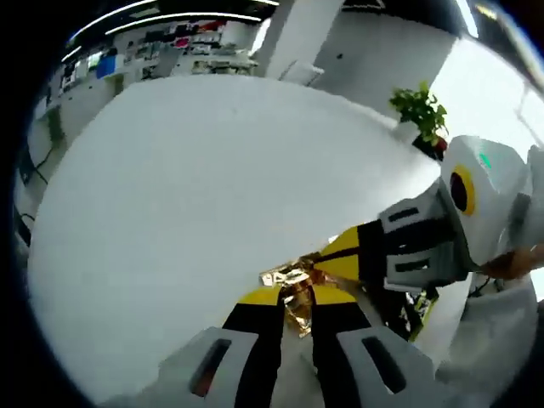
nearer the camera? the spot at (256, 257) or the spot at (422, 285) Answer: The spot at (422, 285)
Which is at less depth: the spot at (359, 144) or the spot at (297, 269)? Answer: The spot at (297, 269)
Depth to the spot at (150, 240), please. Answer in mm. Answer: Approx. 130 mm
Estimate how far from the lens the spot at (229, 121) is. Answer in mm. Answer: Approx. 316 mm
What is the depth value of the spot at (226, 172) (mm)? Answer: Approx. 217 mm
